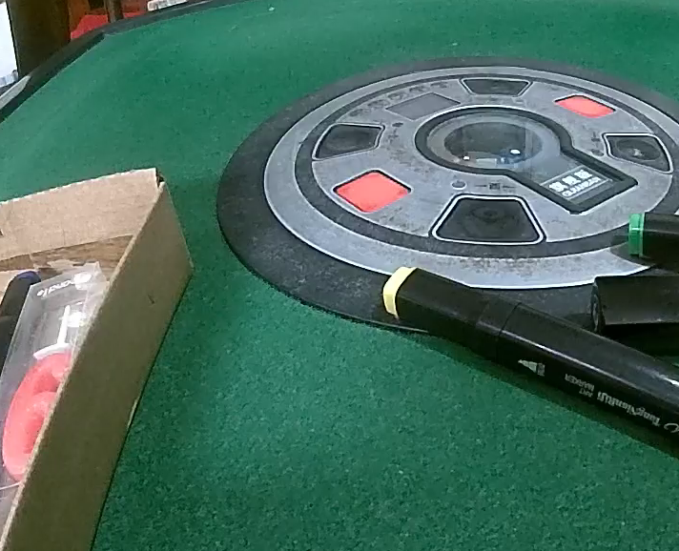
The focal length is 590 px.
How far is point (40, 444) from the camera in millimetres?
111

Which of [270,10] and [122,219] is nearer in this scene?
[122,219]

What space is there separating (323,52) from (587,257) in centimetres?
26.9

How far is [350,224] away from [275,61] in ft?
0.732

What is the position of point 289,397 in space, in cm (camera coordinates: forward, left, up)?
(15.6, 1.4, -3.2)

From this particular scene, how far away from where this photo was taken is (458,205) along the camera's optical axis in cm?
21.1

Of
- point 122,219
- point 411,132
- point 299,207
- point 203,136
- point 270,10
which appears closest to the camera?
point 122,219

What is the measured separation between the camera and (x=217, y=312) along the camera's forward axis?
18.9cm

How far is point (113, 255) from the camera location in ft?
0.660

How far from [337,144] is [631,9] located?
351 mm

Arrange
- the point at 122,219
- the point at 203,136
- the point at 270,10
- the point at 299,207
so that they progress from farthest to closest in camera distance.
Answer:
the point at 270,10, the point at 203,136, the point at 299,207, the point at 122,219

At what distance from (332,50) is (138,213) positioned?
0.242 metres

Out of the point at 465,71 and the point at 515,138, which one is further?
the point at 465,71

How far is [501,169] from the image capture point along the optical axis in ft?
0.746

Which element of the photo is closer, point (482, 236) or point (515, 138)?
point (482, 236)

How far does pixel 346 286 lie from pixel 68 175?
21.3cm

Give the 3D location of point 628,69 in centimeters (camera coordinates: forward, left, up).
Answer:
(31.4, -16.6, 13.6)

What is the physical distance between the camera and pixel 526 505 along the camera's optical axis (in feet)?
0.388

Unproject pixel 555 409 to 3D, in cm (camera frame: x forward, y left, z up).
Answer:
(13.7, -5.4, -3.3)

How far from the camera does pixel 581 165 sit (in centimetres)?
22.4

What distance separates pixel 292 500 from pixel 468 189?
137mm

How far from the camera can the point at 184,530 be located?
5.08 inches

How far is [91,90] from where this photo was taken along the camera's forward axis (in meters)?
0.445
